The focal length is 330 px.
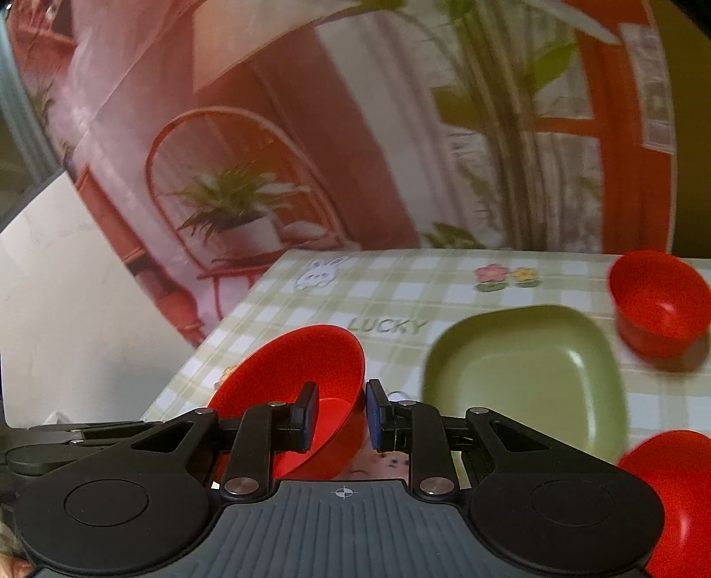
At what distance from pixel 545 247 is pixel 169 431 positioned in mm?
482

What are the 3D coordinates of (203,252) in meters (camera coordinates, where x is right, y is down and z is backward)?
(-0.322, -0.138, -0.732)

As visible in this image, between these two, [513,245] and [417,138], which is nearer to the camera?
[417,138]

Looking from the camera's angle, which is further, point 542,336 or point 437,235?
point 437,235

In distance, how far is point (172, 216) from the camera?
0.657 metres

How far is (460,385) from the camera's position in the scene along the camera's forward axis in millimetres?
241

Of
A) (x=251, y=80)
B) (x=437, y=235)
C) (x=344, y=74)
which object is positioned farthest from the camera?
(x=437, y=235)

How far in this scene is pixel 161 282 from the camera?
85.6cm

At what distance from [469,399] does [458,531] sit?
0.674ft

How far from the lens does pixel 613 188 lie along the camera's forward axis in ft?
0.905

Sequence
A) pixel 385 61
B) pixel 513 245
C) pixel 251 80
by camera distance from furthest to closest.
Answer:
pixel 513 245 → pixel 251 80 → pixel 385 61

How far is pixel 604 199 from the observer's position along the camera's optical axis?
0.966 ft

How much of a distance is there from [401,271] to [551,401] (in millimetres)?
274

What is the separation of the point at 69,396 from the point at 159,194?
3.088 feet

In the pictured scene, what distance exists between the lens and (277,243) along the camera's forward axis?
0.652m

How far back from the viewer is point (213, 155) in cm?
50.3

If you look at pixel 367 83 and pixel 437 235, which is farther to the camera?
pixel 437 235

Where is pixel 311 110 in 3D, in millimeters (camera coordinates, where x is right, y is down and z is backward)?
(-38, -271, -390)

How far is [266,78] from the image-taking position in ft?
1.194

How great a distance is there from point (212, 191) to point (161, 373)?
2.886 feet

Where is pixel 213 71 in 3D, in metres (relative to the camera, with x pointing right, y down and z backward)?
(-0.185, -0.352, -0.368)

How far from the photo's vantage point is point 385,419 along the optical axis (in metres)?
0.099

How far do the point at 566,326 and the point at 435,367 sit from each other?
0.112 meters
